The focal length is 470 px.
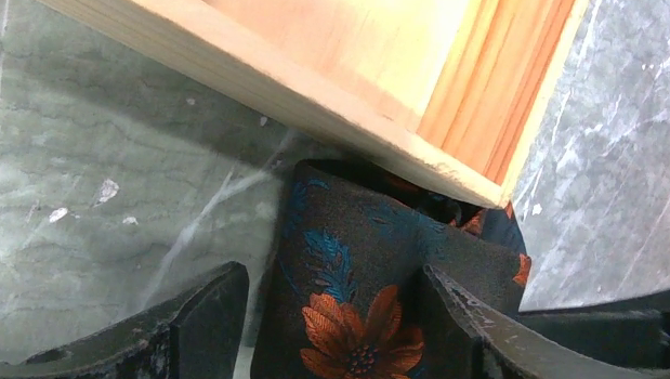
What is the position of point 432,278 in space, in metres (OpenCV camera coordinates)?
(0.027, 0.025, 0.127)

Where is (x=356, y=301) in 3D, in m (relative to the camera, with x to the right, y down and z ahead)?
(0.006, 0.032, 0.130)

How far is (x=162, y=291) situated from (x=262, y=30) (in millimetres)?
83

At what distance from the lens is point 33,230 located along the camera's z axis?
0.390ft

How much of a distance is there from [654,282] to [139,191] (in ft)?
1.294

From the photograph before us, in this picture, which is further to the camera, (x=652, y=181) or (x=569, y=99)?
(x=652, y=181)

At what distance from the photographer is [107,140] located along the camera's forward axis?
125 millimetres

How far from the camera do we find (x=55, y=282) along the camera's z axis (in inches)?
4.86

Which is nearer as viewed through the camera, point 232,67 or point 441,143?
point 232,67

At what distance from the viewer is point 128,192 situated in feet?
0.426

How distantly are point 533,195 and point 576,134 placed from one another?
0.149 ft

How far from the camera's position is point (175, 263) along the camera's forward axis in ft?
0.462

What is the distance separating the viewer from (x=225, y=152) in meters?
0.143

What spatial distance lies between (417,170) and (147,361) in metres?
0.087

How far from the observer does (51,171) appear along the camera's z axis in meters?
0.119

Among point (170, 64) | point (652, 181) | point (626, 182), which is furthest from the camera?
point (652, 181)

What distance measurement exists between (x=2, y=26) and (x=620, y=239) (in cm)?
34.5

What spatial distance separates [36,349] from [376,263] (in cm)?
9.4

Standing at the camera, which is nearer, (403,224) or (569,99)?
(403,224)

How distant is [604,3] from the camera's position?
24.3 cm

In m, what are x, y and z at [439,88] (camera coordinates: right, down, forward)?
(0.040, -0.038, 0.178)

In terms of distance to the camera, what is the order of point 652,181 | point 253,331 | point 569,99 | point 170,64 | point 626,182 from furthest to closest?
point 652,181
point 626,182
point 569,99
point 253,331
point 170,64

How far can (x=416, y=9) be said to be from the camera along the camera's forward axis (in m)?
0.169
